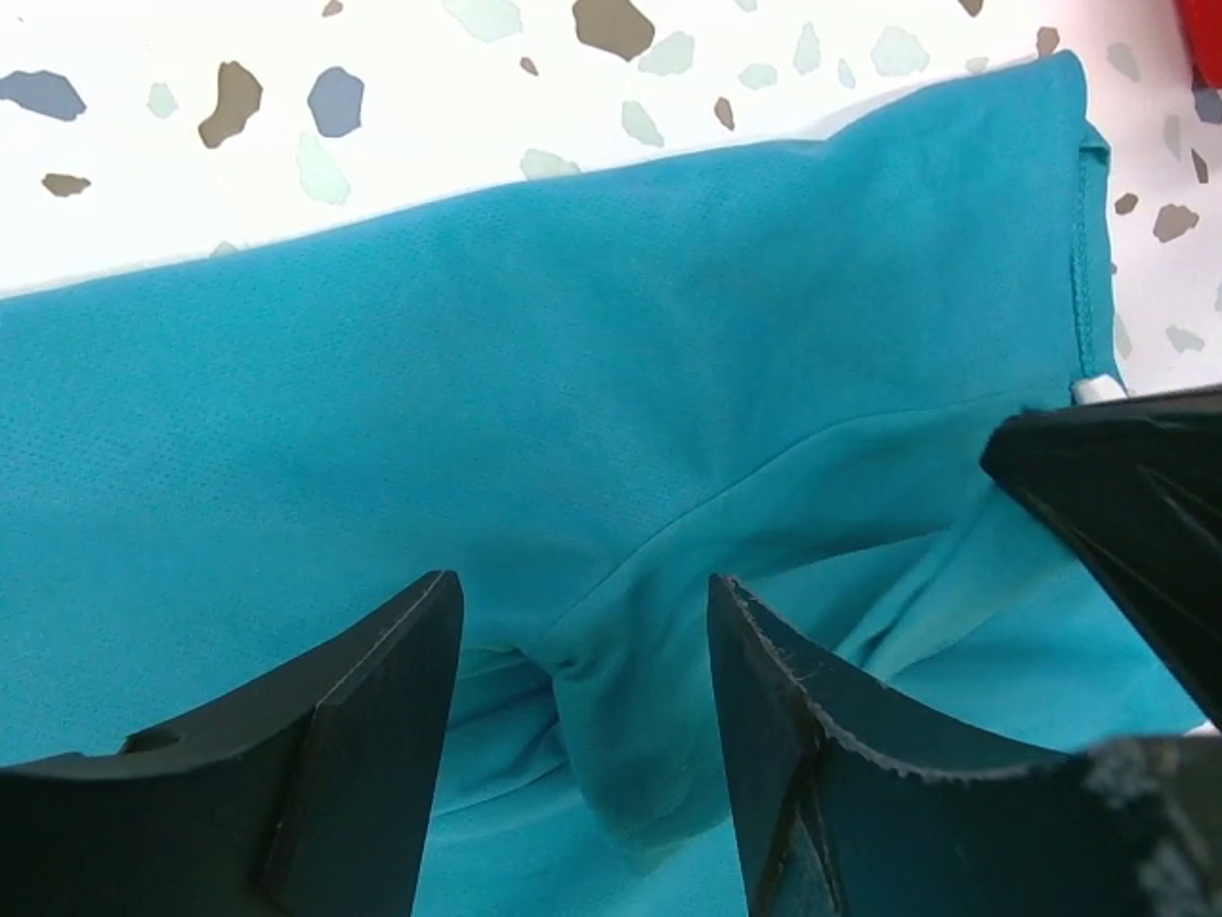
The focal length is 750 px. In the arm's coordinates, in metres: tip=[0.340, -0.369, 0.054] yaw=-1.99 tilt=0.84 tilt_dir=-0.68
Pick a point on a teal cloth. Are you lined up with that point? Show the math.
Teal cloth: pixel (587, 392)
Going straight down, the gripper lands at: (558, 568)
Offset right in the picture ≈ 0.008 m
Offset up in the picture ≈ 0.040 m
Picture right, in the arm's axes = (cos(yaw), sin(yaw)) = (cos(-1.99), sin(-1.99)) = (-0.407, -0.913)
Picture up, in the arm's axes = (-sin(yaw), cos(yaw)) = (0.913, -0.407)
Move = offset right × picture right + offset up × picture up = 0.008 × (-0.407, -0.913) + 0.040 × (0.913, -0.407) = (0.033, -0.024) m
New position = tip + move = (0.340, -0.369) + (0.033, -0.024) = (0.373, -0.393) m
Length of the move = √(0.033² + (-0.024)²) = 0.041 m
Lined up (within 0.02 m)? 0.041 ≥ 0.02, so no
